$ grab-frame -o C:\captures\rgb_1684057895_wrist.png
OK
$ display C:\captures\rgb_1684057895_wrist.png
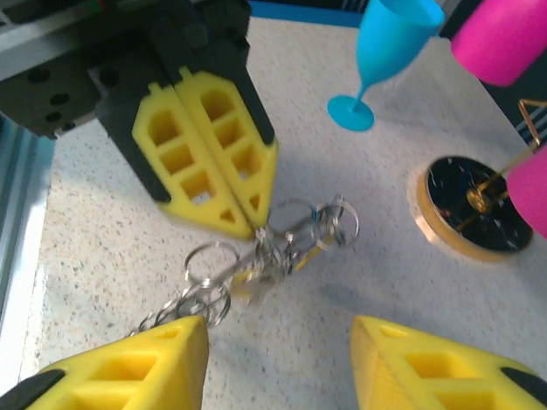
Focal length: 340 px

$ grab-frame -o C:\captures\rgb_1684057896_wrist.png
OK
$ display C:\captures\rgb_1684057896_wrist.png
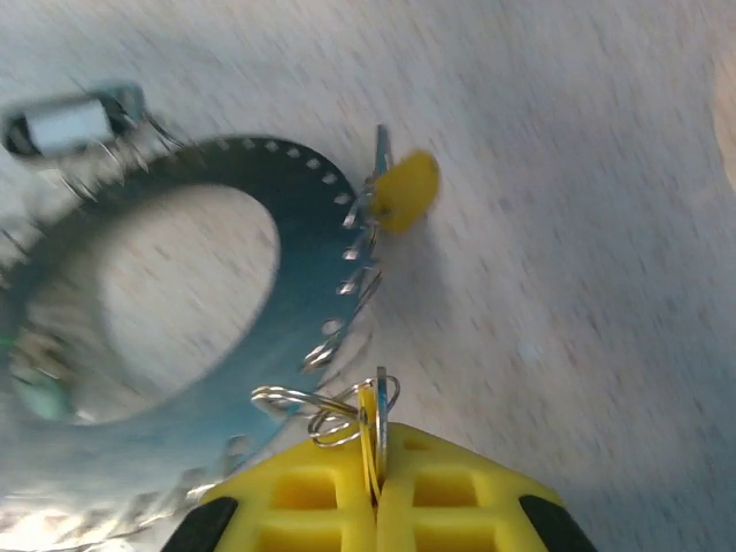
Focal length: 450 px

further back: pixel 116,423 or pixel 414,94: Pixel 414,94
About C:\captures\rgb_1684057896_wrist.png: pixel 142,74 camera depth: 19.3 cm
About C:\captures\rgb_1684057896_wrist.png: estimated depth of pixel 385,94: 20.4 cm
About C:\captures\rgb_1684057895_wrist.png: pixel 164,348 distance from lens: 7.2 cm
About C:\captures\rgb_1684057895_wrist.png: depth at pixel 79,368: 6.5 cm
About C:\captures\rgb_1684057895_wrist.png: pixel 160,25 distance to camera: 11.2 cm
